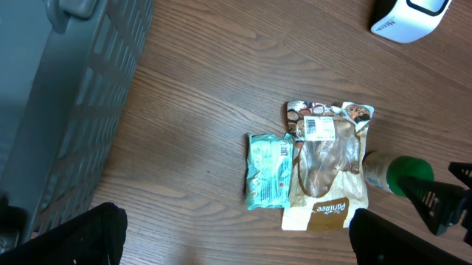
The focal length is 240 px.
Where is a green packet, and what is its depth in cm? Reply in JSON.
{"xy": [271, 148], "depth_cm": 38.1}
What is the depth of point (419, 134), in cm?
46.5
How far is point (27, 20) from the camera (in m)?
0.319
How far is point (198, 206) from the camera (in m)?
0.389
